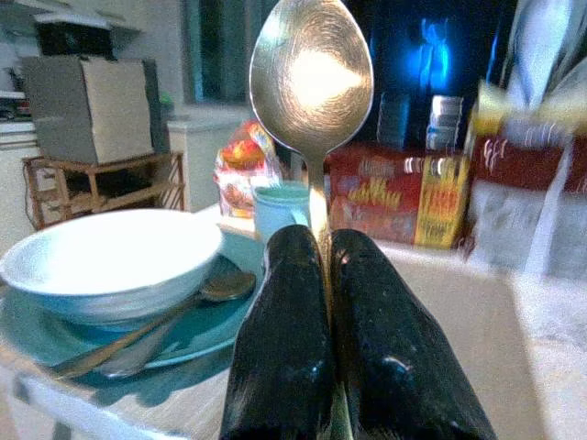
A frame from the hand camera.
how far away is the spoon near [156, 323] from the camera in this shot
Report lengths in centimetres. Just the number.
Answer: 26.0
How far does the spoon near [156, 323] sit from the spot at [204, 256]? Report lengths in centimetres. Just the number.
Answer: 5.8
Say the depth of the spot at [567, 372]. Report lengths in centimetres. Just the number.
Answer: 28.0
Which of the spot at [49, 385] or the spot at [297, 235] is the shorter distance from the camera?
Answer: spot at [297, 235]
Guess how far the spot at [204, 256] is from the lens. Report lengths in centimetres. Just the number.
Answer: 28.3
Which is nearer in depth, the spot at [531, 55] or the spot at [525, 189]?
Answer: spot at [525, 189]
